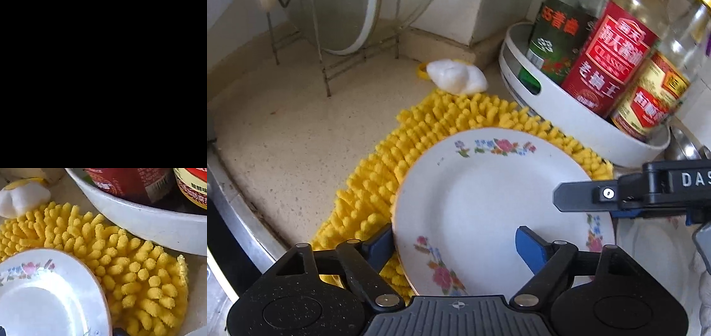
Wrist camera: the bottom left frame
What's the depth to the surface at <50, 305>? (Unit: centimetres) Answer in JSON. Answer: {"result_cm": 15.6}
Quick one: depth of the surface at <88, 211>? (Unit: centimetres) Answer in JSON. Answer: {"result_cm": 23.0}
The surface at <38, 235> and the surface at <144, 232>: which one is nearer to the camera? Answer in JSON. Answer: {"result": "surface at <144, 232>"}
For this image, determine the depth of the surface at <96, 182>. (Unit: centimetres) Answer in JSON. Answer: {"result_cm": 15.6}
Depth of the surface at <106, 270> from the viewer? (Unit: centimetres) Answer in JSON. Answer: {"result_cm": 17.9}
